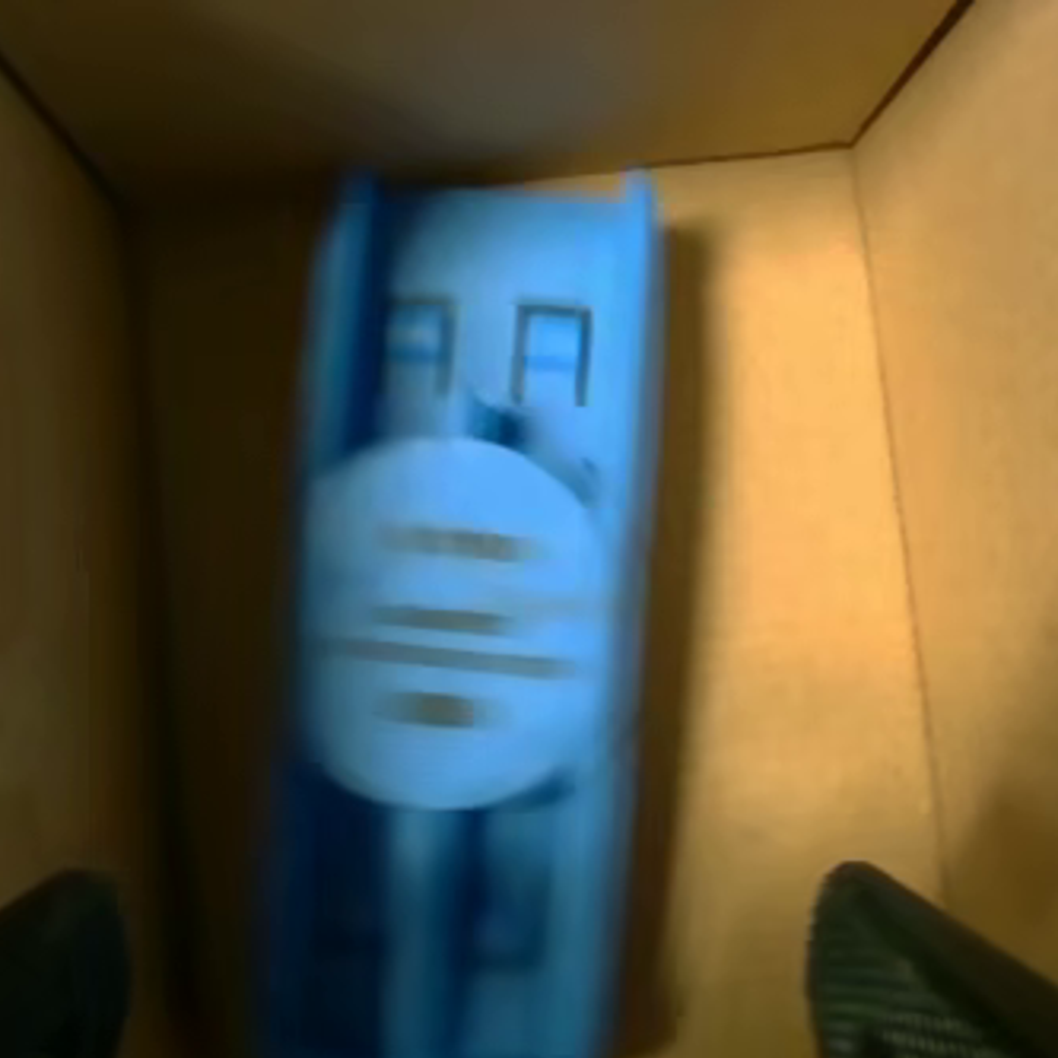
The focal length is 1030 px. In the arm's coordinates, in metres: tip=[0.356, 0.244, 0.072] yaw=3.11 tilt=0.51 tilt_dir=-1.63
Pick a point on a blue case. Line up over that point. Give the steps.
Blue case: at (449, 853)
Where the gripper would land: (460, 835)
Gap right in the image ≈ -0.002 m
Gap up in the image ≈ -0.003 m
Image right, in the arm's axes = (cos(yaw), sin(yaw)) = (cos(3.11), sin(3.11)) = (-1.000, 0.032)
Image up, in the arm's axes = (-sin(yaw), cos(yaw)) = (-0.032, -1.000)
Move = gap right · image right + gap up · image up = -0.002 · (-1.000, 0.032) + (-0.003) · (-0.032, -1.000) = (0.002, 0.003) m
Target = tip + move = (0.356, 0.244) + (0.002, 0.003) = (0.358, 0.247) m
Length of the move = √(0.002² + 0.003²) = 0.004 m
Lined up before moving (within 0.02 m)? 0.004 < 0.02, so yes
